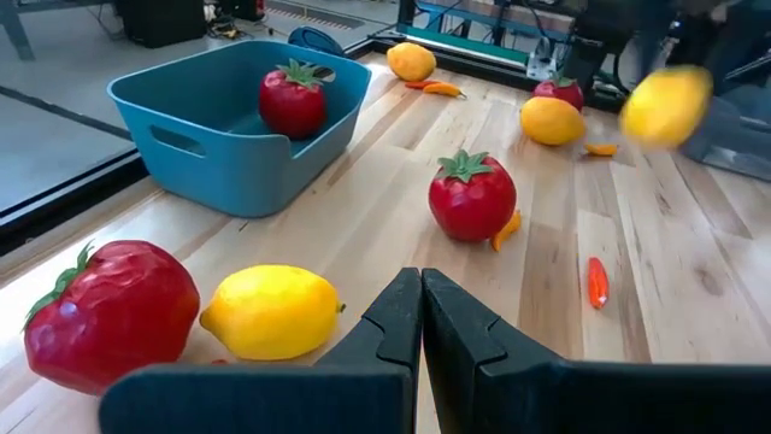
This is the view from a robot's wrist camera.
Right or left: which way to slide the gripper toward the lemon at (271, 312)?
[a] right
[b] left
-> [b] left
Right or left: which way to slide the gripper toward the tomato at (474, 197)?
[a] right
[b] left
-> [a] right
Right or left: which way to slide the gripper toward the blue basket at (229, 121)?
[a] right
[b] left
-> [b] left
Right or left: which way to slide the gripper toward the big red fruit at (111, 315)?
[a] left
[b] right
-> [a] left
Looking through the gripper camera, what's the vertical distance between the gripper's aim line and the big red fruit at (111, 315)?
[a] up: 36 mm
[b] down: 36 mm
-> [b] down: 36 mm
How far ahead of your fingertips is the lemon at (271, 312), counting only the way the gripper faces?
[a] 149 mm
[b] 326 mm
[c] 68 mm
[d] 31 mm
-> [c] 68 mm
Does the TCP fall short of the tomato at (474, 197) after 80 mm along its heading?
[a] No
[b] Yes
-> [b] Yes
How far is the blue basket at (229, 121) from the tool's pointing line, up or down, in the wrist camera image in millimeters?
-> up: 14 mm
